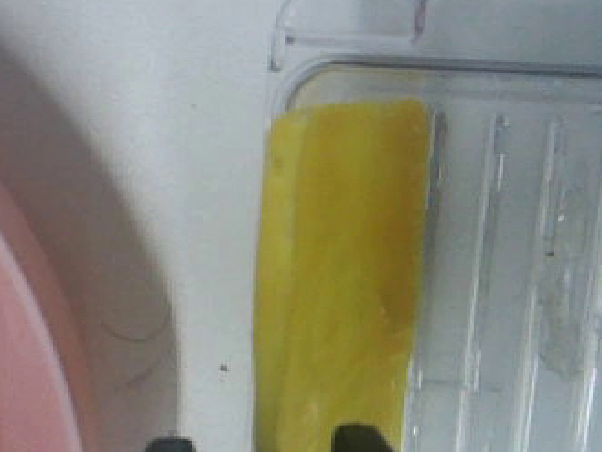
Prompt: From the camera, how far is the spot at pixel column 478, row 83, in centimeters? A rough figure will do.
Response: Approximately 18 cm.

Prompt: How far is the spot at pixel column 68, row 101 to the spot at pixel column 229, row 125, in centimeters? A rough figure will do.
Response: Approximately 3 cm.

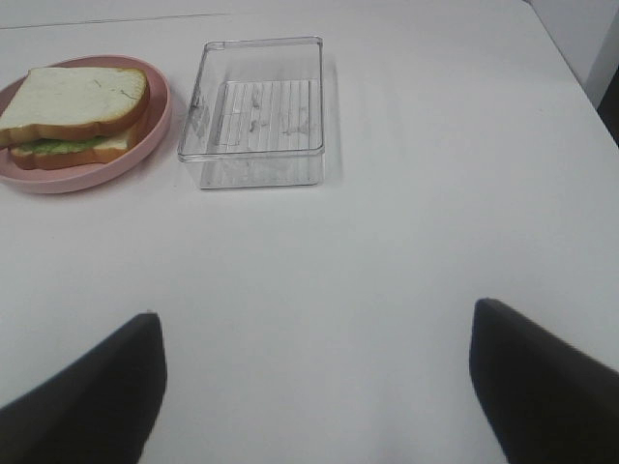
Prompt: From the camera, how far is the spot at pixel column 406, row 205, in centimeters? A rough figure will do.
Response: Approximately 44 cm.

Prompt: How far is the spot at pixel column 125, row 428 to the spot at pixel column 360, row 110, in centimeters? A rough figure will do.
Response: Approximately 47 cm.

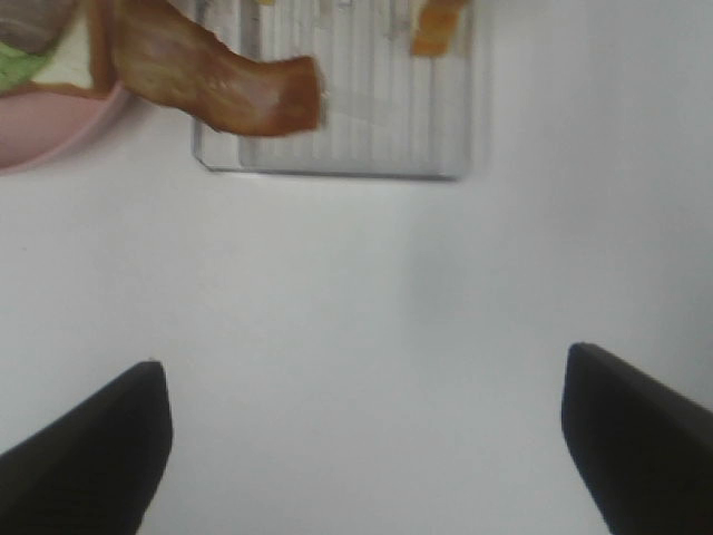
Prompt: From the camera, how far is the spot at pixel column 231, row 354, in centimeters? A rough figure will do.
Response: Approximately 32 cm.

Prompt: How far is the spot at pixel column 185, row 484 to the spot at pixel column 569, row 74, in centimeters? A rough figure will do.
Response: Approximately 31 cm.

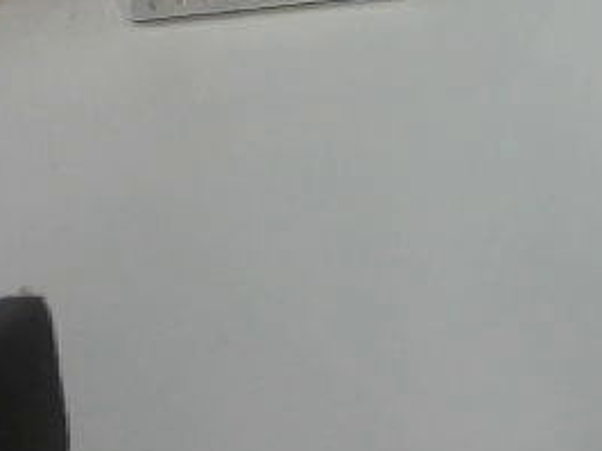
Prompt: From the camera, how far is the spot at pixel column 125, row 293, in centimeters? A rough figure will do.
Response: Approximately 40 cm.

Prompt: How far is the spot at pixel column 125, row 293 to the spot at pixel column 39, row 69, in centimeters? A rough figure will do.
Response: Approximately 11 cm.

